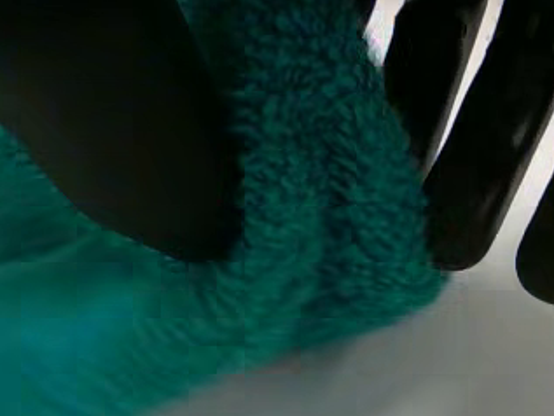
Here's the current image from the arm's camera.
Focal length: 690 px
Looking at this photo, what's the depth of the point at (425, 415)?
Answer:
14cm
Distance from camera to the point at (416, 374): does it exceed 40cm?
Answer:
no
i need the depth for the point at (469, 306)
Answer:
17cm
